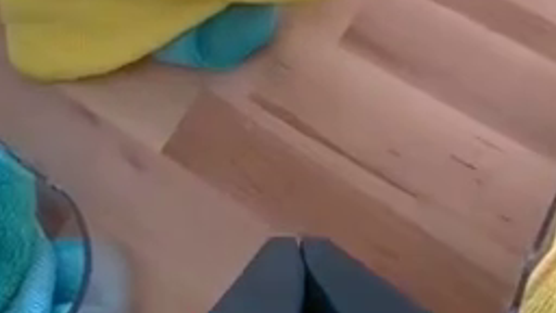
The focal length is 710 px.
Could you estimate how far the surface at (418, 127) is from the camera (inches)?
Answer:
About 13.1 in.
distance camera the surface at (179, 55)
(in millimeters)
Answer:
It's about 341 mm away.
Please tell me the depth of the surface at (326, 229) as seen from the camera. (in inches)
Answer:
I'd estimate 12.7 in.
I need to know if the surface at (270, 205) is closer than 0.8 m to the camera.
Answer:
Yep
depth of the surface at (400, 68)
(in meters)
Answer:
0.341 m.
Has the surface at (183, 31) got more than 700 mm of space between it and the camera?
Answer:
Nope
